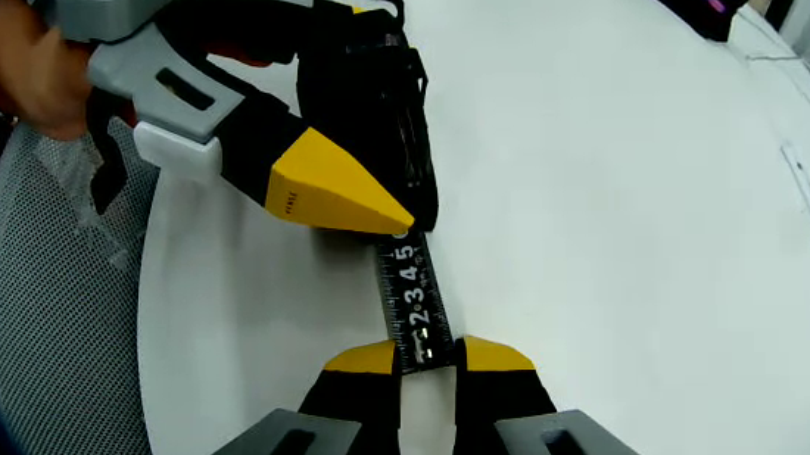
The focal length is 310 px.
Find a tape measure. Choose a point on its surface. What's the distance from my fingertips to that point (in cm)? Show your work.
Where the fingertips would meet: at (437, 327), depth ~ 12.5 cm
Tape measure: at (417, 321), depth ~ 10.6 cm
Forward = object depth - fingertip depth = 10.6 - 12.5 = -1.9 cm
Right of the fingertips ~ -0.8 cm
Down from the fingertips ~ -1.2 cm
Total distance = sqrt(forward**2 + right**2 + down**2) = sqrt((-1.9)**2 + (-0.8)**2 + (-1.2)**2) = 2.4 cm
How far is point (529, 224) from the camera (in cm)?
14.7
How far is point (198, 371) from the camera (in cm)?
11.6
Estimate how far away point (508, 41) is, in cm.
22.1
